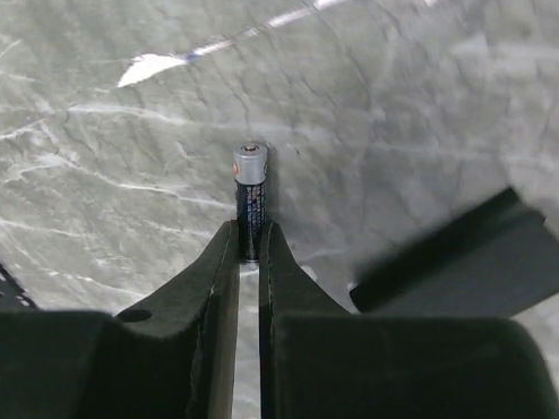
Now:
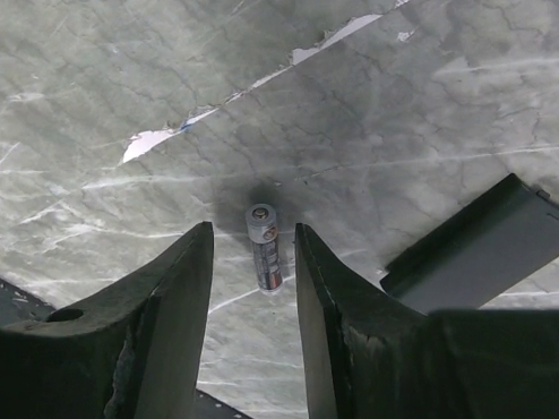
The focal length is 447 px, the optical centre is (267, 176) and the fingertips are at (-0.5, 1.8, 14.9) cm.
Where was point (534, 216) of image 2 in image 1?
[529, 240]
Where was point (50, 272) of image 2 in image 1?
[4, 209]
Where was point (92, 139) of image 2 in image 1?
[95, 52]
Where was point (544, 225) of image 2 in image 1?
[537, 254]
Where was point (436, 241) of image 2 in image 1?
[418, 255]
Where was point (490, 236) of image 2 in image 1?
[477, 255]
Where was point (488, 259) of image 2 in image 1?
[470, 286]
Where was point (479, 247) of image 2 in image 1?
[463, 268]
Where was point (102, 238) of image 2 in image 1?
[71, 177]
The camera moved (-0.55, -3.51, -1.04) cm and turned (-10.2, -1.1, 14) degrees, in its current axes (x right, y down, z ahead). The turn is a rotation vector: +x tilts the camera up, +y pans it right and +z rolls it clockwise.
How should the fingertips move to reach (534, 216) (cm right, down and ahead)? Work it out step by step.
Match in image 1: (529, 240)
Lens distortion: small
Without the rotation = (529, 240) rotated by (10.2, 1.1, -14) degrees = (540, 94)
Disparity in y = 94 - 216 = -122 px
Pixels from centre = 94 - 176 = -82 px
Depth = (focal length * move down - pixels from centre * move ahead) / disparity = (447 * (-3.51) - (-82) * (-1.04)) / (-122) = (-1568.97 - 85.28) / (-122) = -1654.25 / (-122) = 13.6 cm
Right of the camera = (x - centre x) * depth / focal length = (534 - 267) * 13.6 / 447 = 8.1 cm
Down from the camera = (y - centre y) * depth / focal length = (216 - 176) * 13.6 / 447 = 1.2 cm
Offset = (right, down, depth) - fingertips = (8.1, 1.2, 13.6) - (-0.5, 1.8, 14.9) = (8.6, -0.6, -1.3) cm
Between the fingers? no
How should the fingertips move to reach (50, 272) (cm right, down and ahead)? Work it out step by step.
Match in image 1: (4, 209)
Lens distortion: small
Without the rotation = (4, 209) rotated by (10.2, 1.1, -14) degrees = (24, 191)
Disparity in y = 191 - 272 = -81 px
Pixels from centre = 191 - 176 = 15 px
Depth = (focal length * move down - pixels from centre * move ahead) / disparity = (447 * (-3.51) - 15 * (-1.04)) / (-81) = (-1568.97 - (-15.6)) / (-81) = -1553.37 / (-81) = 19.2 cm
Right of the camera = (x - centre x) * depth / focal length = (50 - 267) * 19.2 / 447 = -9.3 cm
Down from the camera = (y - centre y) * depth / focal length = (272 - 176) * 19.2 / 447 = 4.1 cm
Offset = (right, down, depth) - fingertips = (-9.3, 4.1, 19.2) - (-0.5, 1.8, 14.9) = (-8.8, 2.3, 4.3) cm
Between the fingers? no
